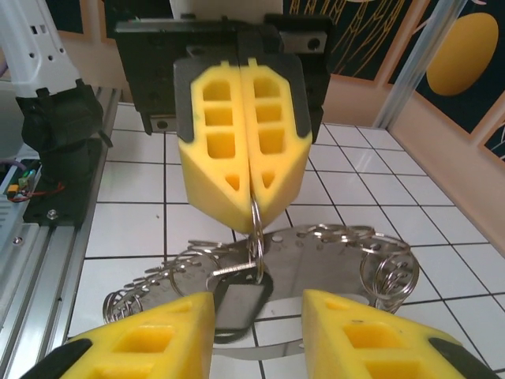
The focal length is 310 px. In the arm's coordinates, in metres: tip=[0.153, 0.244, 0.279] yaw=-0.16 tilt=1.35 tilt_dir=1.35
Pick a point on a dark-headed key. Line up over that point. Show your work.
Dark-headed key: at (237, 305)
Going straight down, the gripper lands: below the image
Error right in the image ≈ -0.003 m
Error up in the image ≈ 0.016 m
Image right, in the arm's axes = (cos(yaw), sin(yaw)) = (cos(-0.16), sin(-0.16)) = (0.987, -0.159)
Image up, in the arm's axes = (-sin(yaw), cos(yaw)) = (0.159, 0.987)
Move = error right * image right + error up * image up = -0.003 * (0.987, -0.159) + 0.016 * (0.159, 0.987) = (0.000, 0.016) m
New position = tip + move = (0.153, 0.244) + (0.000, 0.016) = (0.153, 0.260) m
Distance to move = sqrt(0.000^2 + 0.016^2) = 0.016 m
Lined up before moving (within 0.02 m)? 0.016 < 0.02, so yes
